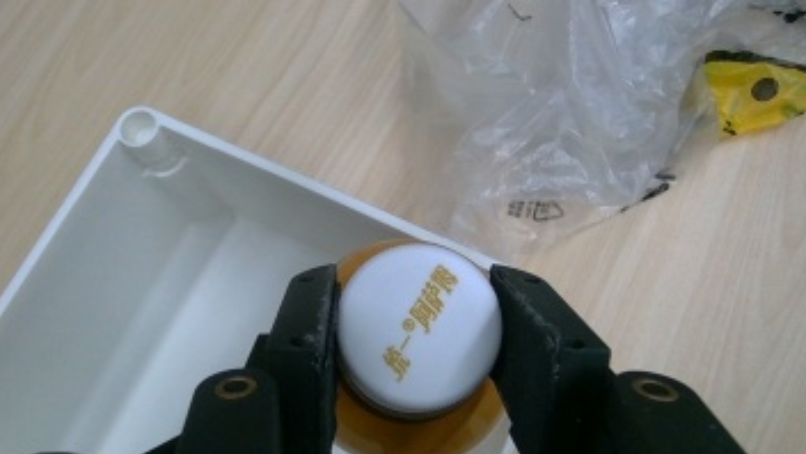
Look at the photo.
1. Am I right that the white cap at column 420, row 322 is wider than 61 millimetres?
No.
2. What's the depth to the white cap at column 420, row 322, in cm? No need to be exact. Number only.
9
